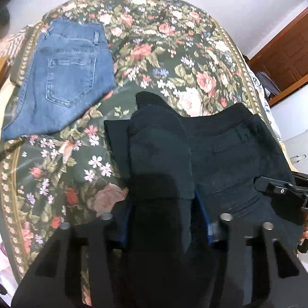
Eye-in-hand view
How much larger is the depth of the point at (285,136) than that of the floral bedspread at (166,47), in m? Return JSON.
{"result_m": 0.654}
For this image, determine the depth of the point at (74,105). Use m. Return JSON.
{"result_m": 0.237}
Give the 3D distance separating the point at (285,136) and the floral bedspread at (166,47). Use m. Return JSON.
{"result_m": 1.284}
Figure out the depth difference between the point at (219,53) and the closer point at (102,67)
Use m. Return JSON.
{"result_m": 0.098}
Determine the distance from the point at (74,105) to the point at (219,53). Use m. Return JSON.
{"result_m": 0.454}
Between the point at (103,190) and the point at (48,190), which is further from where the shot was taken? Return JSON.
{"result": "point at (48,190)"}
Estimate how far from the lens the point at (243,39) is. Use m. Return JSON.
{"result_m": 1.242}
